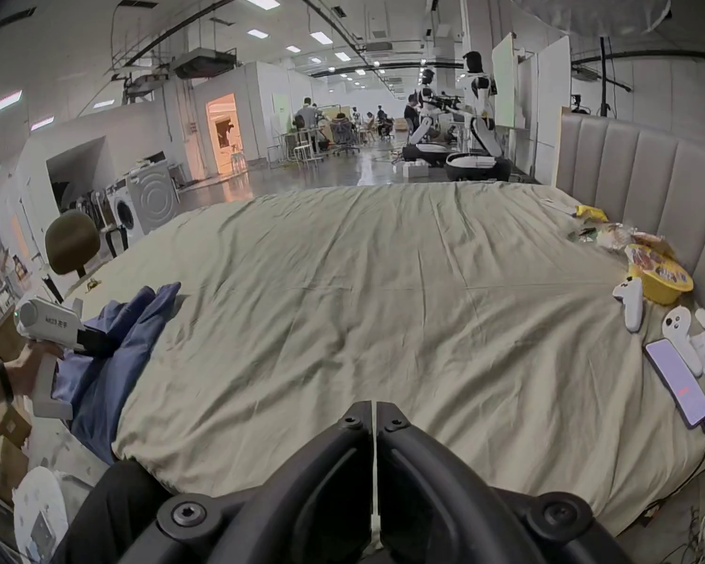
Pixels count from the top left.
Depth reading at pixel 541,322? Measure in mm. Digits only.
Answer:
324
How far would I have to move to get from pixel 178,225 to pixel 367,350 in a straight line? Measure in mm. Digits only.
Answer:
1167
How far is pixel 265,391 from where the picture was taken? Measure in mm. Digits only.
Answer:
300
